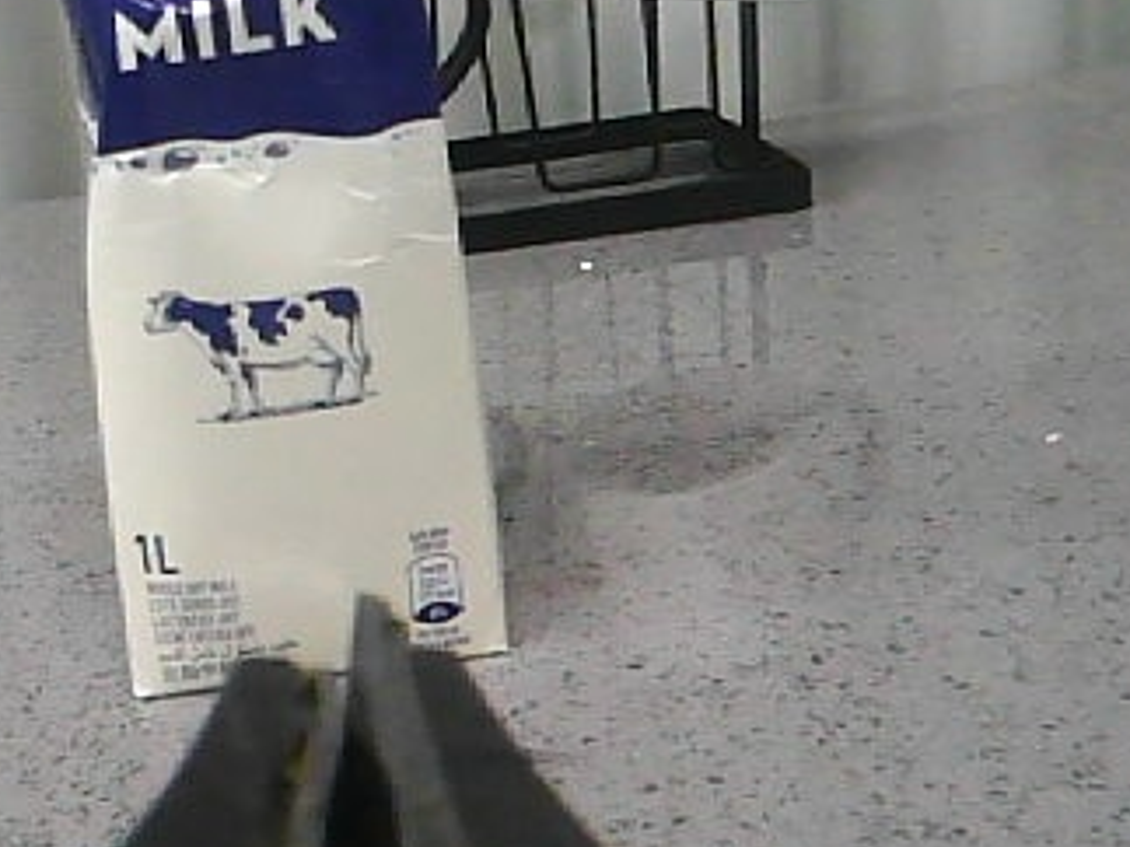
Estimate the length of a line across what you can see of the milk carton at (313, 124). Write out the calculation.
Physical size ≈ 5.9 cm
Endpoints: (91, 151), (435, 110)
Size in the image = sqrt((435 - 91)^2 + (151 - 110)^2) = 346 px
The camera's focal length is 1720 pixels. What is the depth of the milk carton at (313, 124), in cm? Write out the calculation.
Depth = focal length * physical size / size in the image = 1720 * 5.9 / 346 = 29.3 cm
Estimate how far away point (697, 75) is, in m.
0.763
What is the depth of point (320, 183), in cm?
29.6
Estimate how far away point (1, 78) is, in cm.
76.1
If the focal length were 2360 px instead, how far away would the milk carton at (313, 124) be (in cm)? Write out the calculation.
Depth = focal length * physical size / size in the image = 2360 * 5.9 / 346 = 40.2 cm
